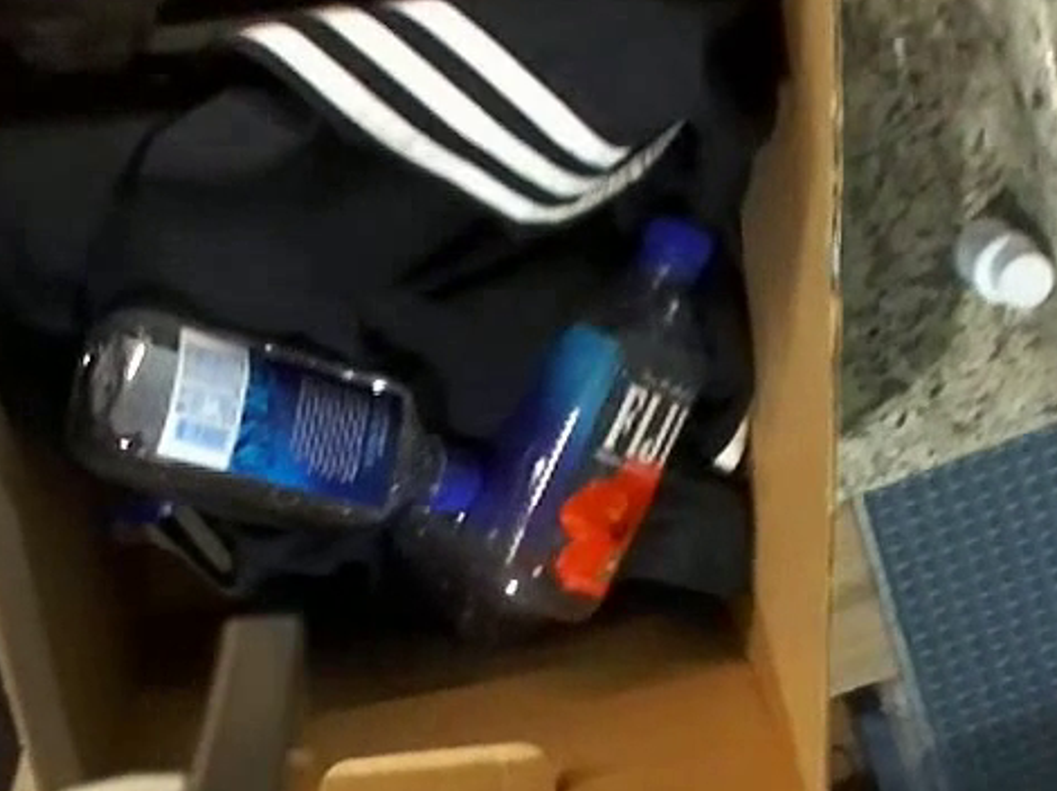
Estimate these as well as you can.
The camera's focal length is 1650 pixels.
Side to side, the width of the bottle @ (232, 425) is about 70 millimetres.
